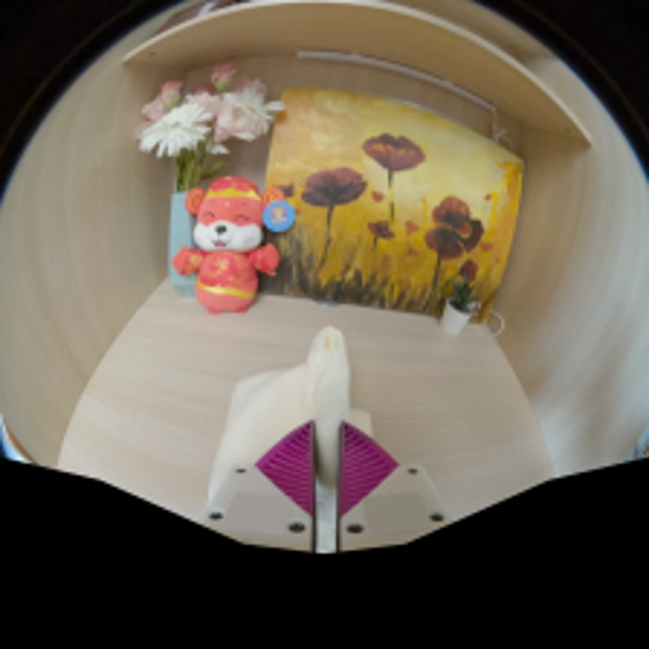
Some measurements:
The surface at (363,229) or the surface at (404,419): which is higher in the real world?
the surface at (363,229)
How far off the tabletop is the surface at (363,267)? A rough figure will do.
approx. 0.08 metres
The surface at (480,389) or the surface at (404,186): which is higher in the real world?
the surface at (404,186)
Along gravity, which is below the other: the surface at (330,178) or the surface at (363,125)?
the surface at (330,178)
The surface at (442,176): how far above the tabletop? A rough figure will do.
approx. 0.27 metres
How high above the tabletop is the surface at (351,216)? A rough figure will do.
approx. 0.16 metres
